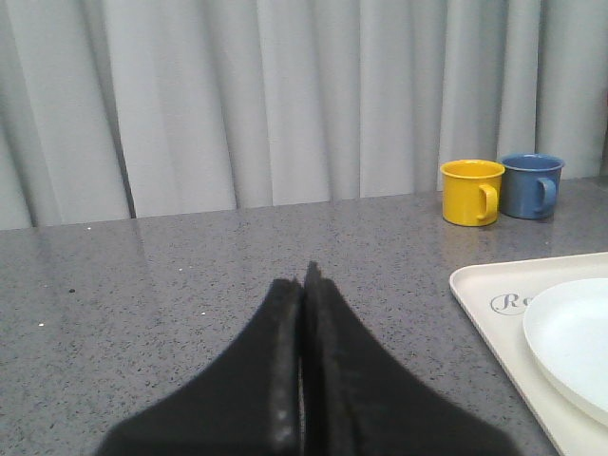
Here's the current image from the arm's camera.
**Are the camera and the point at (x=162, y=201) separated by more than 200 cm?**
No

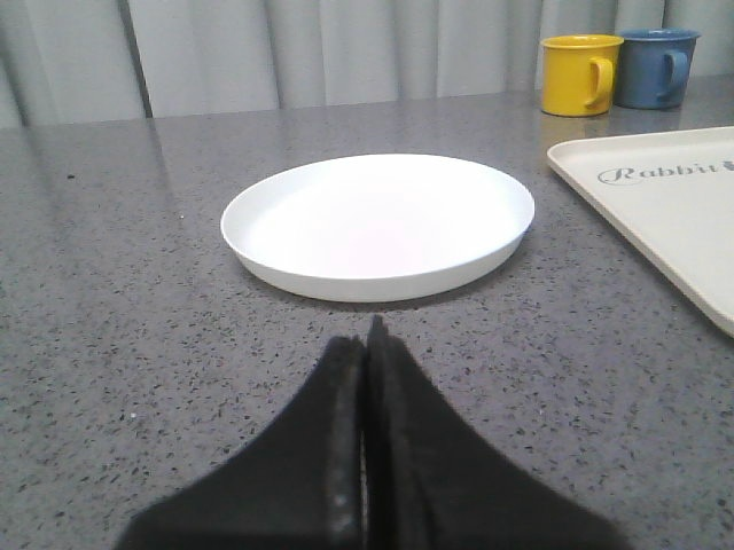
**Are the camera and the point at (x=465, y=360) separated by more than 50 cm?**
No

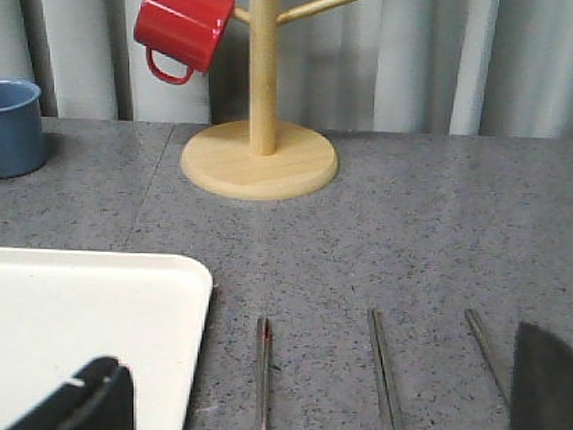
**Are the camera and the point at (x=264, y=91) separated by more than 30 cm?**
Yes

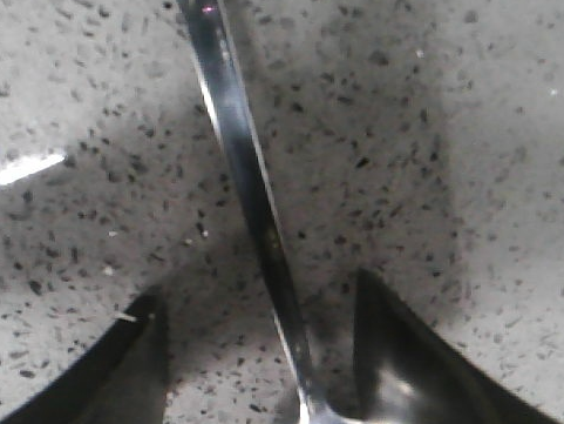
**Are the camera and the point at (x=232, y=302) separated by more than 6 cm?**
Yes

